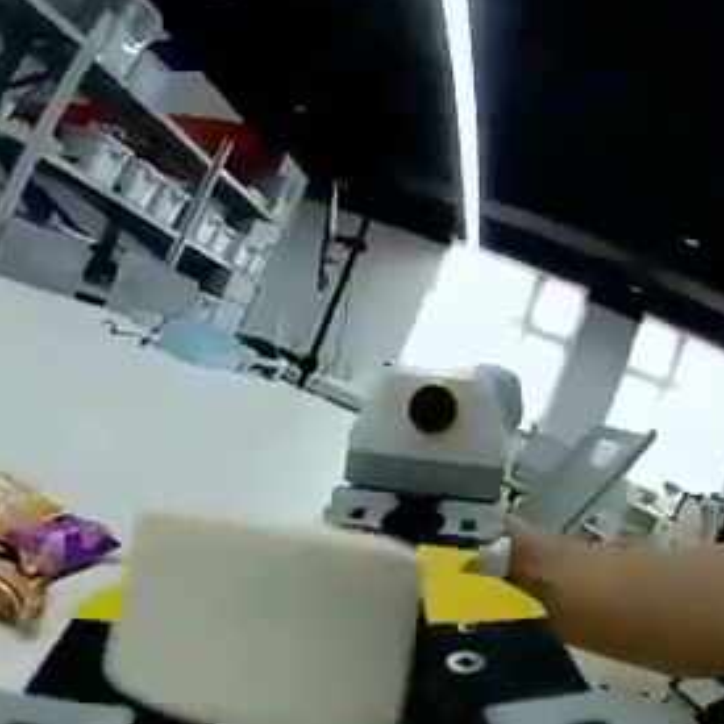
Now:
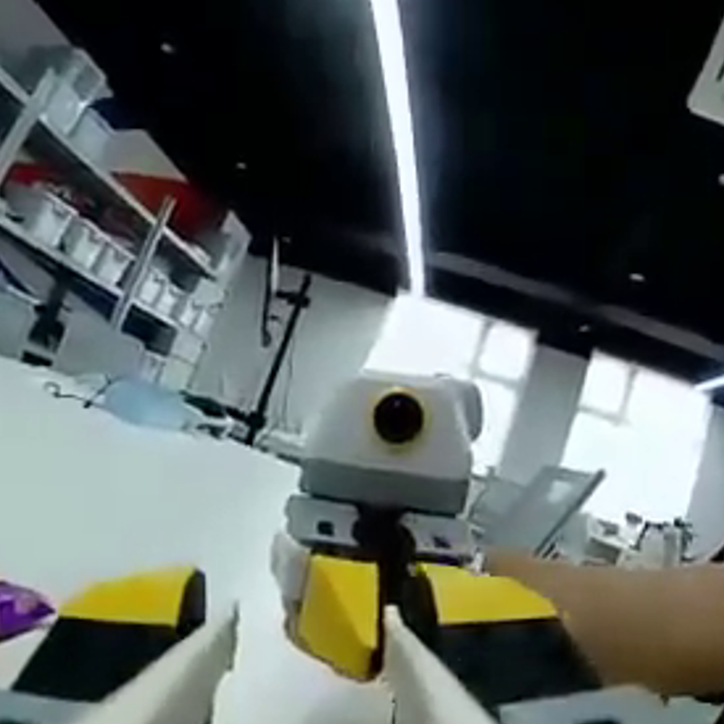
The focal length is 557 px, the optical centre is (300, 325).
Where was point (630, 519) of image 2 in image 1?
[668, 489]
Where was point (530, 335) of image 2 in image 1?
[582, 293]
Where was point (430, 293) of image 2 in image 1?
[485, 245]
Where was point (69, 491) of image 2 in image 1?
[129, 425]
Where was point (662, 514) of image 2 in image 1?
[700, 486]
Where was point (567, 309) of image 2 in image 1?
[620, 269]
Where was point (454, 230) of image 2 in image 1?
[511, 183]
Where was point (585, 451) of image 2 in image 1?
[632, 414]
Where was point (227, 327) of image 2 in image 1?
[282, 270]
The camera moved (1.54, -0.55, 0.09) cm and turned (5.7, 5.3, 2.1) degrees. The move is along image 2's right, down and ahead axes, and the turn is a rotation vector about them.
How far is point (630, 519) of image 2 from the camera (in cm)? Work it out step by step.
Same point in image 1: (668, 489)
Lens distortion: too large to triangulate
Estimated depth ≈ 402.6 cm
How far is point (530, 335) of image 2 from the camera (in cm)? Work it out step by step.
Same point in image 1: (582, 293)
Lens distortion: too large to triangulate
Estimated depth ≈ 540.9 cm
